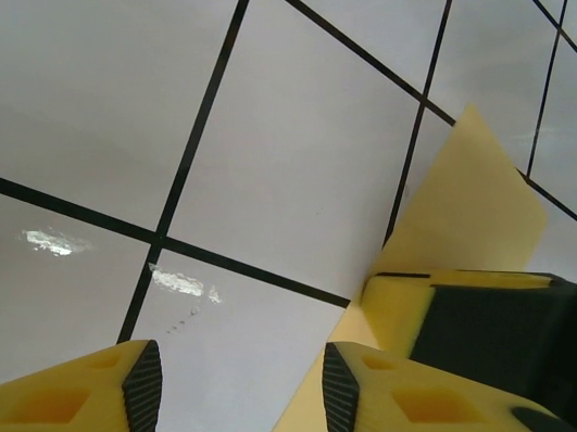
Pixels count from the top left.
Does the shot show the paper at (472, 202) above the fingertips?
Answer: Yes.
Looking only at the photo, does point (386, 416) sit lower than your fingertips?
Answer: Yes.
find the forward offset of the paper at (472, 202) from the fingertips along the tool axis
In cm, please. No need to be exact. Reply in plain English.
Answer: Around 13 centimeters to go.
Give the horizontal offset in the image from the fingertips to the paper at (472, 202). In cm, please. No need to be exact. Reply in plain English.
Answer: Should be 12 centimeters right.
